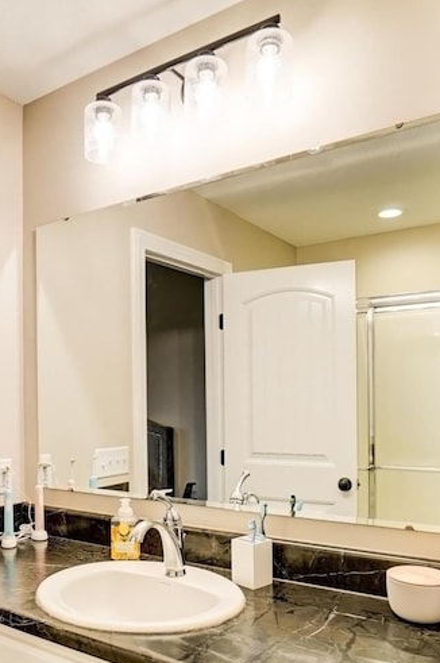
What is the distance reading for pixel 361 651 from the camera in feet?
3.37

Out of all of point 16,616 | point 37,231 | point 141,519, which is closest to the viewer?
point 16,616

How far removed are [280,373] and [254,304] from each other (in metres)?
0.20

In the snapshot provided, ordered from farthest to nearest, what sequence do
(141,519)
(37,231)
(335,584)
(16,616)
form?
(37,231) → (141,519) → (335,584) → (16,616)

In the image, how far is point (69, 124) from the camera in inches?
79.1

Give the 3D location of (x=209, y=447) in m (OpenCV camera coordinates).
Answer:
(-0.03, 0.34, 1.63)

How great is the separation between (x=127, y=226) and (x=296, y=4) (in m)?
0.72

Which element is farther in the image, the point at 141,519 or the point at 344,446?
the point at 141,519

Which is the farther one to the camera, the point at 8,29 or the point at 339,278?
the point at 8,29

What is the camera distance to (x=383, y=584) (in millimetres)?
1311

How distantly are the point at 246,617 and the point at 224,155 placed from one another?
1.18 metres

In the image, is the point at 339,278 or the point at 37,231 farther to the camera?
the point at 37,231

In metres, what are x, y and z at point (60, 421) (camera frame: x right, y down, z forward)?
(-0.55, 0.32, 1.94)

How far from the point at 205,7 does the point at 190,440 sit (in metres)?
1.19

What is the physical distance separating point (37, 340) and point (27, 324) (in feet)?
0.25

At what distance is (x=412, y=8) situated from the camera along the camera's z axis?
1.44 m

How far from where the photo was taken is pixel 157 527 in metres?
1.41

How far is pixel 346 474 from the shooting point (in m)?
1.41

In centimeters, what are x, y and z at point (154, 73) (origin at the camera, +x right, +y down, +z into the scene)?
(-19, -71, 173)

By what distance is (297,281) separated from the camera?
1.53 meters

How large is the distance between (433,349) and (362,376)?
17cm

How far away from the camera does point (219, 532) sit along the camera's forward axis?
156cm

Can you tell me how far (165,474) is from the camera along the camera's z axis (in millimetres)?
1705
